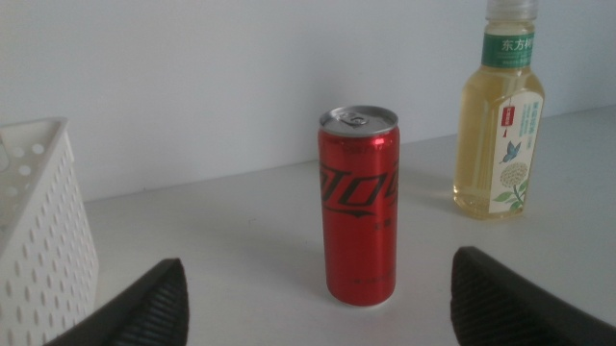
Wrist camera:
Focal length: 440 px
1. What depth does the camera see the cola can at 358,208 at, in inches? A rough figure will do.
12
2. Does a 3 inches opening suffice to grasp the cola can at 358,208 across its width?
yes
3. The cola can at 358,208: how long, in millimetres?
158
